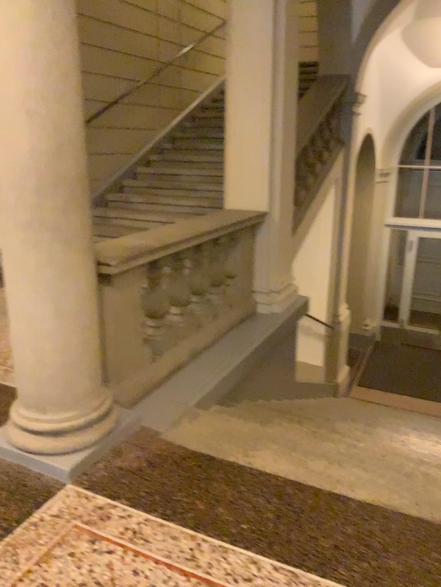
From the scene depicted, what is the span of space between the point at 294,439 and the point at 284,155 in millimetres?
2476

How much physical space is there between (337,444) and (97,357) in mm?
1329

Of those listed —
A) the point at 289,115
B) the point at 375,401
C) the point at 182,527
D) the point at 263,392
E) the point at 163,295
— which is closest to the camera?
the point at 182,527

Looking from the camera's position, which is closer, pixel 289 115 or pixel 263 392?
pixel 289 115

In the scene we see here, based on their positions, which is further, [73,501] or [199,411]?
[199,411]

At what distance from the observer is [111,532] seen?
76.7 inches

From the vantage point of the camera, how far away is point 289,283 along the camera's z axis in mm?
4688

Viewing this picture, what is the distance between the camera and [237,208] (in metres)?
4.30

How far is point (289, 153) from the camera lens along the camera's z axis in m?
4.21

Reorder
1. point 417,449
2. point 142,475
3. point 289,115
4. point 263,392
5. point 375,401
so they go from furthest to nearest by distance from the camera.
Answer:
point 375,401
point 263,392
point 289,115
point 417,449
point 142,475

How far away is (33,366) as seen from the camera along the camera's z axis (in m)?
2.27

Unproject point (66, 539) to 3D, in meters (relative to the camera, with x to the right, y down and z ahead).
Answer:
(-0.57, 0.92, 1.91)

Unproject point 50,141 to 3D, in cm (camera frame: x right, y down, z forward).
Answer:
(-68, -60, 201)

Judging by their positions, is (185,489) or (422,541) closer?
(422,541)

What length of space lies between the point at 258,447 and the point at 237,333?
158 cm

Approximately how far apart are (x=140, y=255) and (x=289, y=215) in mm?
1999

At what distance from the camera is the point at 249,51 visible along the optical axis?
3946 millimetres

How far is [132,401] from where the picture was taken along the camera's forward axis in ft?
9.46

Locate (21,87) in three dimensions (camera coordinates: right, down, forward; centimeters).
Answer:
(-76, -79, 193)

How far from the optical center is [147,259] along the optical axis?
291 cm

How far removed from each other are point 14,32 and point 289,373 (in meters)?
3.64

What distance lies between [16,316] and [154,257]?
971 millimetres

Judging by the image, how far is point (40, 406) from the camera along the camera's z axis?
2.33 metres
